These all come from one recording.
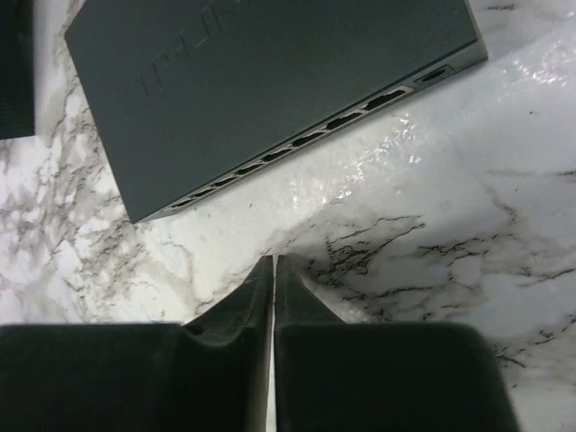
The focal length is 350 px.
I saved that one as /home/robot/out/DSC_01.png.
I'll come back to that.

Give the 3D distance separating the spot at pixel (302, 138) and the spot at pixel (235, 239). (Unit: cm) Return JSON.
{"answer_cm": 6.8}
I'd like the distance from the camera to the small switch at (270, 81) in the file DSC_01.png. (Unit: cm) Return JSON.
{"answer_cm": 11.1}
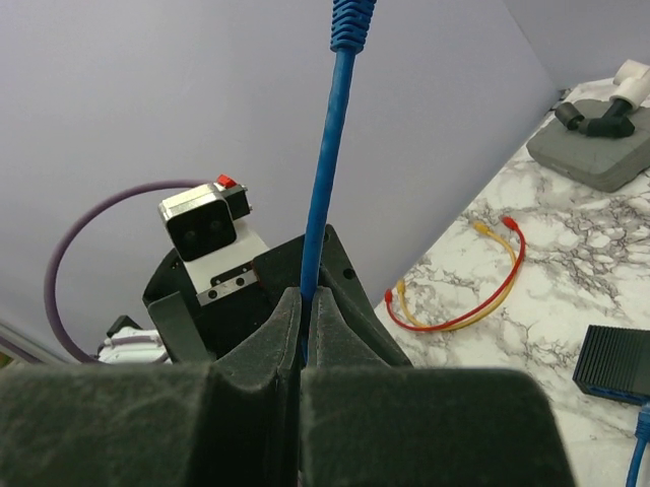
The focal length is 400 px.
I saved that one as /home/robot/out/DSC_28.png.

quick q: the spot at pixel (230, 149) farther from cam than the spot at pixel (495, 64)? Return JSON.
{"answer": false}
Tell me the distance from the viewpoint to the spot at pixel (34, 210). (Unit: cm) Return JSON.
{"answer_cm": 61.6}
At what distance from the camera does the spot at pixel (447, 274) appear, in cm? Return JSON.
{"answer_cm": 68.2}
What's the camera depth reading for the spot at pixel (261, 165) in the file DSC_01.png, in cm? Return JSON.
{"answer_cm": 14.0}
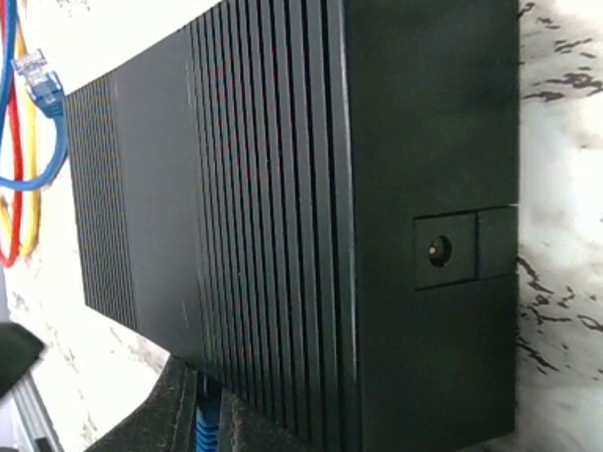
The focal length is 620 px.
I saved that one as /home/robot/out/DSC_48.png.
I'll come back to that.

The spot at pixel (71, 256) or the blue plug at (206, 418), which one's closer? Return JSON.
{"answer": "blue plug at (206, 418)"}
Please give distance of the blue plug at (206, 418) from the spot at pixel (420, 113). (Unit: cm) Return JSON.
{"answer_cm": 6.1}
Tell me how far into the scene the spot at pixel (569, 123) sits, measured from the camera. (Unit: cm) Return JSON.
{"answer_cm": 8.0}
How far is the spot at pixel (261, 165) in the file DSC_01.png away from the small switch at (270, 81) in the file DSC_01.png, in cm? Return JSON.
{"answer_cm": 3.7}
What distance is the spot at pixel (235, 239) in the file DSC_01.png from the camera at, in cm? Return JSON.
{"answer_cm": 16.9}
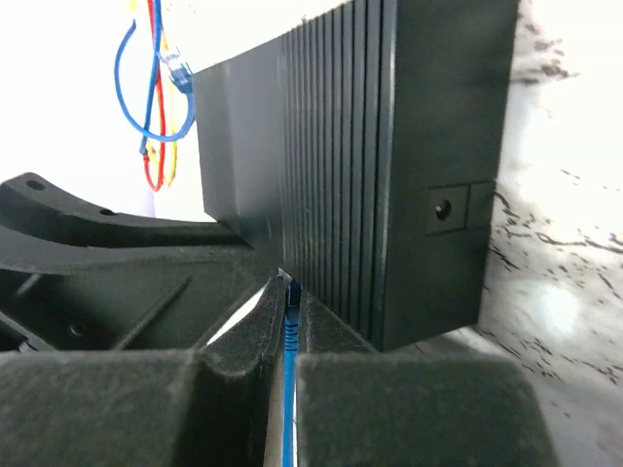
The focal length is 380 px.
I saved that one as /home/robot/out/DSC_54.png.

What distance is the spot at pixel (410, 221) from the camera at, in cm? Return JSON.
{"answer_cm": 6.8}
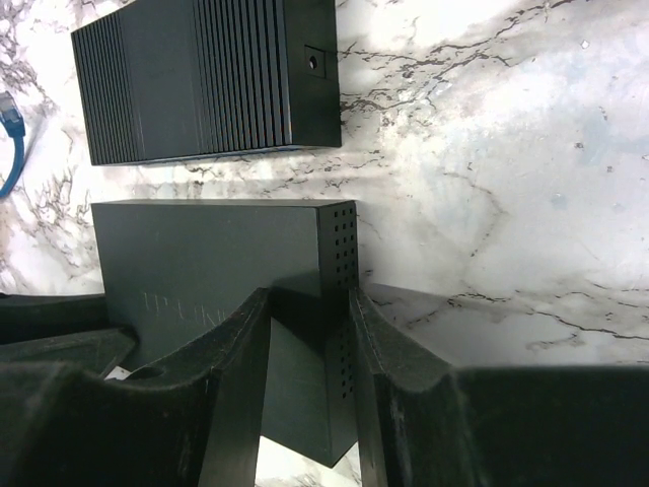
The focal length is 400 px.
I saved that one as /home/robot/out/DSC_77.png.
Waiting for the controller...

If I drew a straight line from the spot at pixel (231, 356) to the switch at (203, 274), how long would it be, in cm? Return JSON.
{"answer_cm": 9.2}
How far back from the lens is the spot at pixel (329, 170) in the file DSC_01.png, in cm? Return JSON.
{"answer_cm": 13.4}
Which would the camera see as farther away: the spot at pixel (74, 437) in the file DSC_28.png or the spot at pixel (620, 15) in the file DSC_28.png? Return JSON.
{"answer": "spot at pixel (620, 15) in the file DSC_28.png"}
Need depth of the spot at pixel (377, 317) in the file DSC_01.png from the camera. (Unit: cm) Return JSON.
{"answer_cm": 13.5}
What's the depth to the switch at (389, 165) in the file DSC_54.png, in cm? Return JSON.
{"answer_cm": 6.4}
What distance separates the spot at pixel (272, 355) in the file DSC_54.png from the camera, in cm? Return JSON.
{"answer_cm": 7.6}
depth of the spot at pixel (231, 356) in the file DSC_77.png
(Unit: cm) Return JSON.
{"answer_cm": 8.5}
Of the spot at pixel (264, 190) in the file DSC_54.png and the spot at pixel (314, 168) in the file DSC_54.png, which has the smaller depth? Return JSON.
{"answer": "spot at pixel (314, 168) in the file DSC_54.png"}
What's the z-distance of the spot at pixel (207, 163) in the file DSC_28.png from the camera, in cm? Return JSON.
{"answer_cm": 67.5}
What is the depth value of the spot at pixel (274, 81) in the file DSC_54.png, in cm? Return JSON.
{"answer_cm": 9.8}
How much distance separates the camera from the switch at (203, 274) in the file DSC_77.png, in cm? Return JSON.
{"answer_cm": 17.0}
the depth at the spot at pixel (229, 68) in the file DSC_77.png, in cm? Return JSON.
{"answer_cm": 13.8}
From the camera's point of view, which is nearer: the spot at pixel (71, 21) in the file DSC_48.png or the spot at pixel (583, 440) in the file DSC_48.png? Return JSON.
{"answer": "spot at pixel (583, 440) in the file DSC_48.png"}
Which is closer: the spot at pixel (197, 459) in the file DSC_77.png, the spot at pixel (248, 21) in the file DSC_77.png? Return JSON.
{"answer": "spot at pixel (197, 459) in the file DSC_77.png"}
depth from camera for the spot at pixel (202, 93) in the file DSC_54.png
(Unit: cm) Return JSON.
{"answer_cm": 16.0}
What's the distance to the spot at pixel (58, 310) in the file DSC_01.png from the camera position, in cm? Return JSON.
{"answer_cm": 30.7}
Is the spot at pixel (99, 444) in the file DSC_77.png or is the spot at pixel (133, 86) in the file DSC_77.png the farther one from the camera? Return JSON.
{"answer": "spot at pixel (133, 86) in the file DSC_77.png"}
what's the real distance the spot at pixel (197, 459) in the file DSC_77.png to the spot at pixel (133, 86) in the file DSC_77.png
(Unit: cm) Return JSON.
{"answer_cm": 16.7}
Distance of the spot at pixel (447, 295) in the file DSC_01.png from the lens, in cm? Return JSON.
{"answer_cm": 11.9}
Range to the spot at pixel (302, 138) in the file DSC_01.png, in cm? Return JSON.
{"answer_cm": 12.1}
